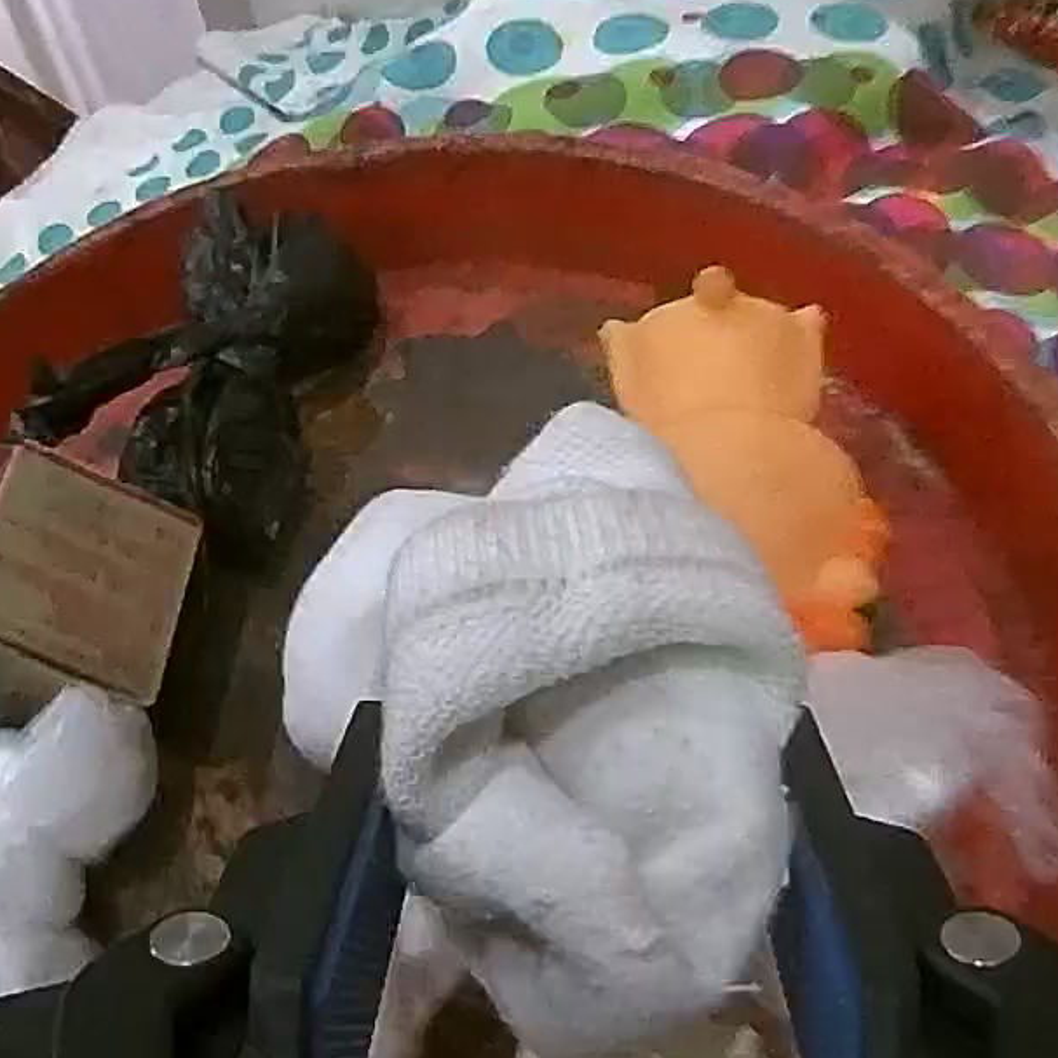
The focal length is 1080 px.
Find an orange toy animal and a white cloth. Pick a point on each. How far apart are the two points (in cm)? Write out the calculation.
Orange toy animal: at (722, 375), depth ~ 21.1 cm
White cloth: at (586, 675), depth ~ 10.0 cm
Gap across the image ~ 4.6 cm
Depth gap = 21.1 - 10.0 = 11.1 cm
Total distance = sqrt(gap across the image**2 + depth gap**2) = sqrt(4.6**2 + 11.1**2) = 12.0 cm
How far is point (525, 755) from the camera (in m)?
0.098
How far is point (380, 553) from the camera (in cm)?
18.6
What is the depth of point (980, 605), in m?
0.216
